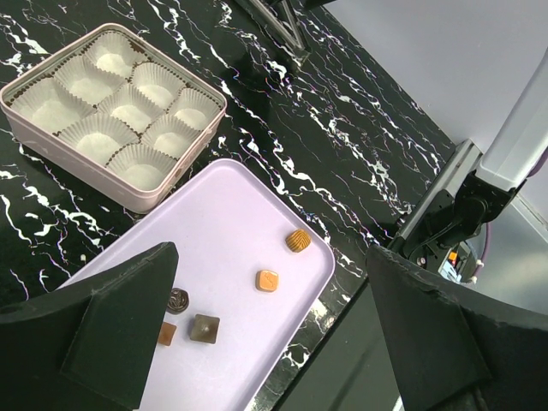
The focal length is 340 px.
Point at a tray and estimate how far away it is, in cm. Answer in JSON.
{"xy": [227, 224], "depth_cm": 42.7}
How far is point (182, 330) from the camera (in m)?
0.36
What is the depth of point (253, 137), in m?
0.51
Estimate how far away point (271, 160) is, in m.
0.50
